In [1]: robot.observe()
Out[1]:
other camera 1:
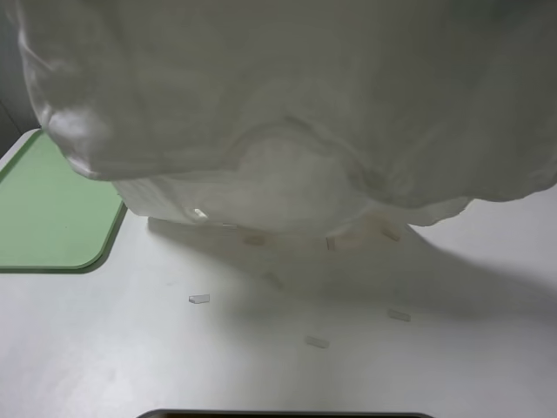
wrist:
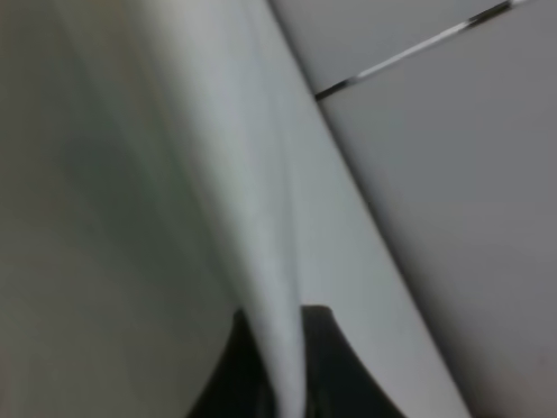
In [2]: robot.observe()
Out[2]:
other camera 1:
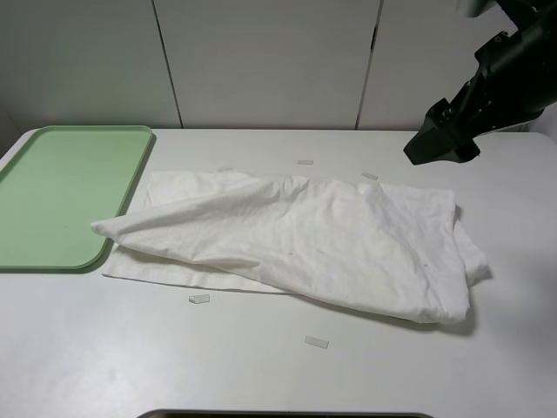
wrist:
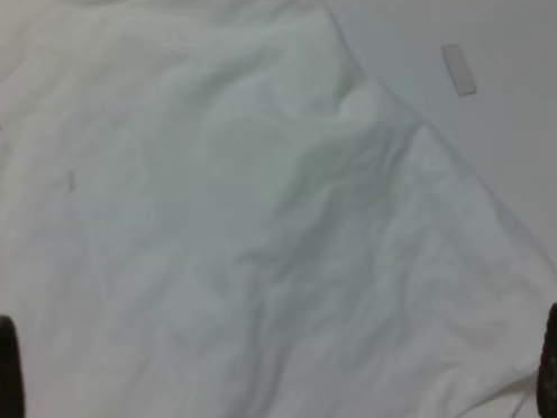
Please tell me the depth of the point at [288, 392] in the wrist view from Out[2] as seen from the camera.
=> The depth is 32.3 cm.
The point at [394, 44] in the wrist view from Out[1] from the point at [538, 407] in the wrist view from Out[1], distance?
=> Roughly 38.2 cm in a straight line.
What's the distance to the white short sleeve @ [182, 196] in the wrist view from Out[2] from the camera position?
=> I'd estimate 33.1 cm.
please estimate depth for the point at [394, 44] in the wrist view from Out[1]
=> I'd estimate 59.3 cm.
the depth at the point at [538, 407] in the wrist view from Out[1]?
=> The camera is 68.4 cm from the point at [538, 407] in the wrist view from Out[1].
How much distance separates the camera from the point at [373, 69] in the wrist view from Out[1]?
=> The point at [373, 69] in the wrist view from Out[1] sits about 61.5 cm away.
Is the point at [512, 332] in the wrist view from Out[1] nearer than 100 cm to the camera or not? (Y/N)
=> Y
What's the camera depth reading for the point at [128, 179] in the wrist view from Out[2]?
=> Around 33.4 cm.
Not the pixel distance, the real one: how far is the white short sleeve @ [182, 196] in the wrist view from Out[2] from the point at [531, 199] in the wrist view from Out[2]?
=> Best guess: 18.9 cm.
